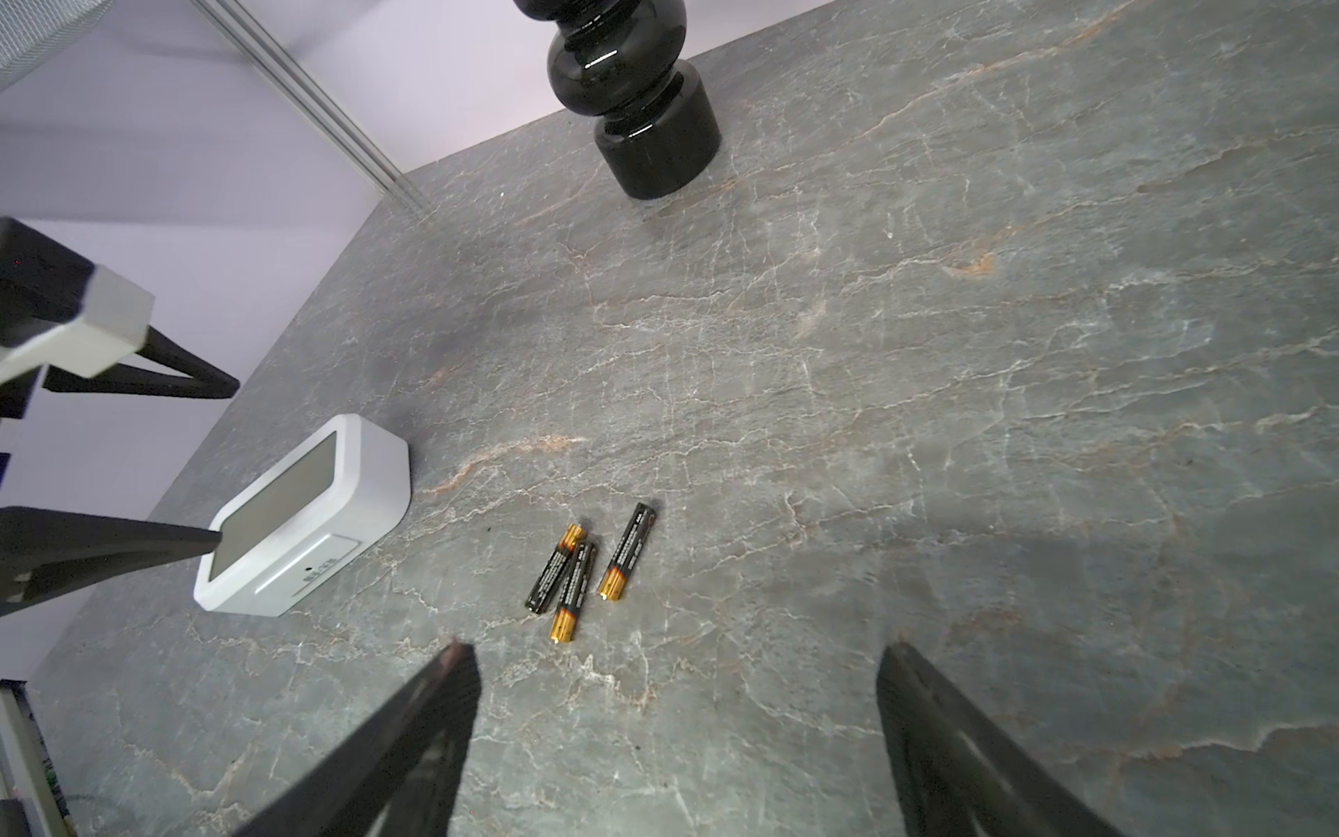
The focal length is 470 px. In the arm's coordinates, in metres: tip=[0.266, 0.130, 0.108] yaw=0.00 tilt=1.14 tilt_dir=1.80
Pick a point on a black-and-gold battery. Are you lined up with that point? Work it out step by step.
Black-and-gold battery: pixel (574, 588)
Spot straight below the gripper: (798, 715)
Offset right in the picture ≈ -0.099 m
Offset up in the picture ≈ 0.051 m
Picture right, in the arm's axes = (cos(yaw), sin(yaw)) = (cos(0.00), sin(0.00)) = (1.000, 0.000)
Picture up, in the arm's axes = (-sin(yaw), cos(yaw)) = (0.000, 1.000)
Move = offset right * picture right + offset up * picture up = -0.099 * (1.000, 0.000) + 0.051 * (0.000, 1.000) = (-0.099, 0.051) m
Goal = tip + move = (0.266, 0.130) + (-0.099, 0.051) = (0.167, 0.181) m
Distance to move = sqrt((-0.099)^2 + 0.051^2) = 0.111 m
Lined up (within 0.02 m)? 0.111 >= 0.02, so no
